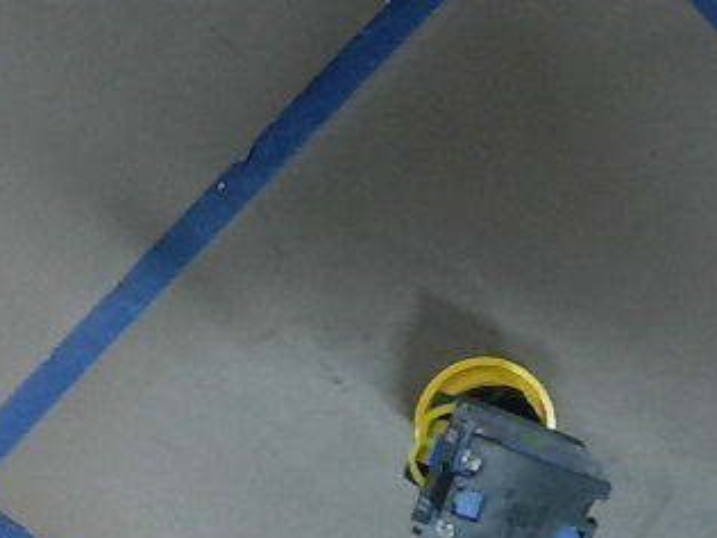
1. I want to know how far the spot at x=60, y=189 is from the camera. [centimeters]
It's roughly 28.3 cm from the lens.
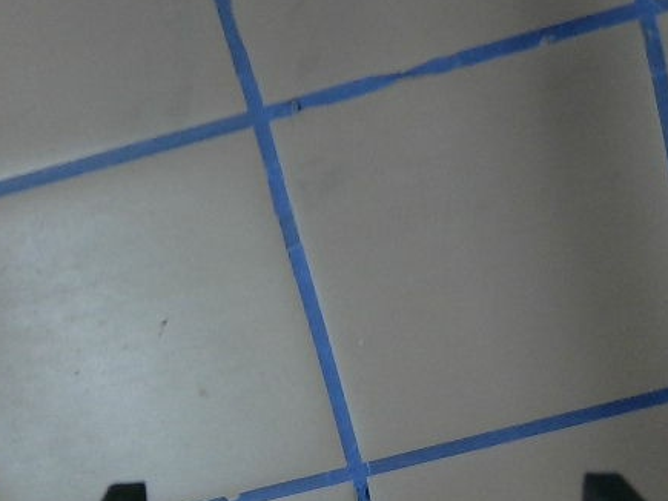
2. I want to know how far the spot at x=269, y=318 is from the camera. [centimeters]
It's roughly 45.3 cm from the lens.
